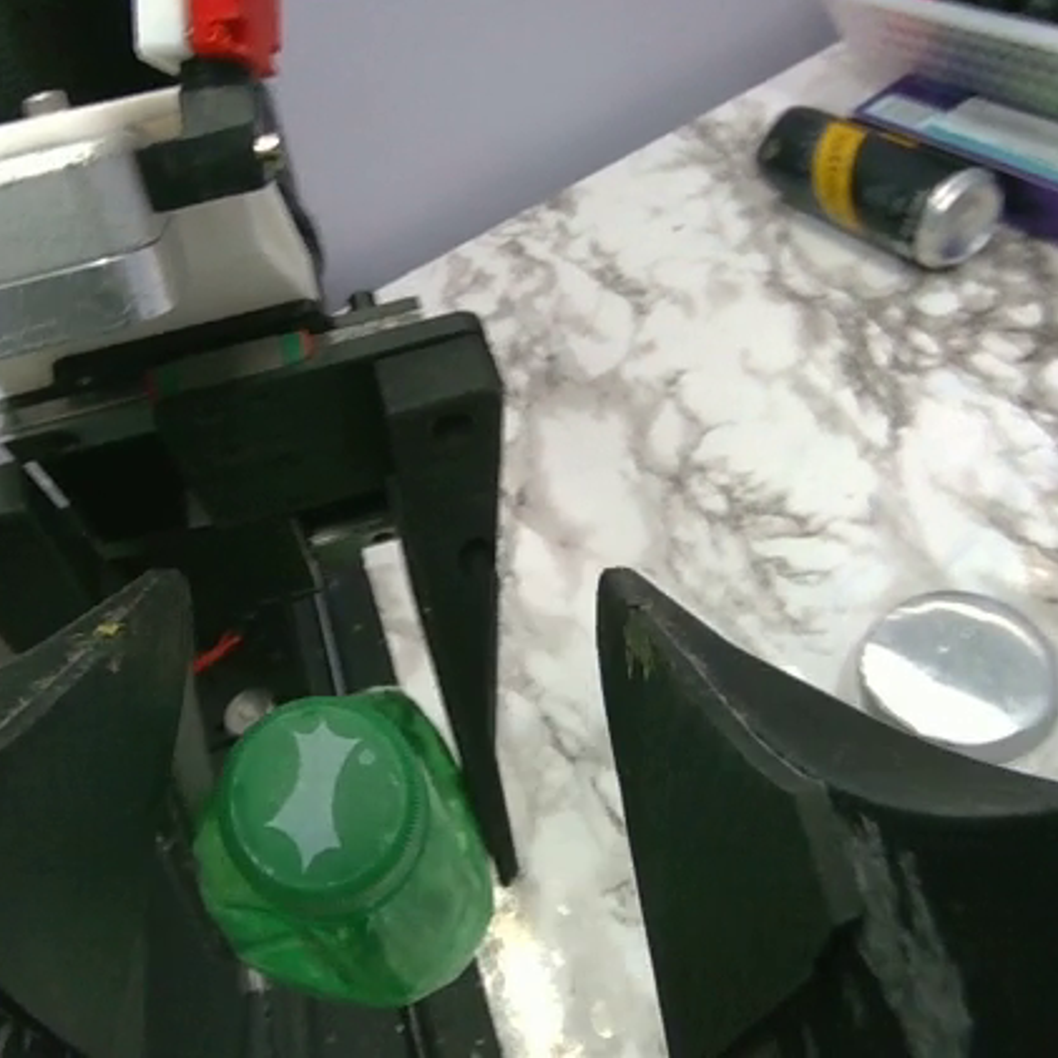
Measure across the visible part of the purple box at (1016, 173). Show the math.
True span ≈ 5.5 cm
Endpoints: (1005, 210), (1034, 116)
Span in pixels = √((1034 - 1005)² + (210 - 116)²) = 98 px
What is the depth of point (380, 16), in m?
0.69
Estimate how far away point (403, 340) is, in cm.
17.4
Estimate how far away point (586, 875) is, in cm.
42.0
